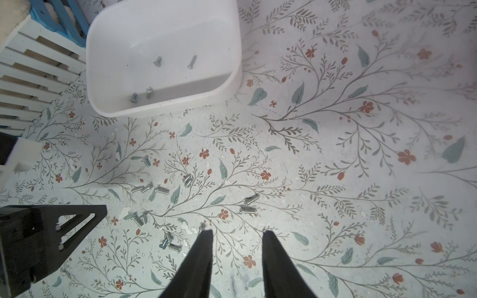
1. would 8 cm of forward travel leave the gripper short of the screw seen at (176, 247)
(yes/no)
Yes.
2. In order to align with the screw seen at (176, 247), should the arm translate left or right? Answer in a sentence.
With the gripper as reference, the screw seen at (176, 247) sits to the left.
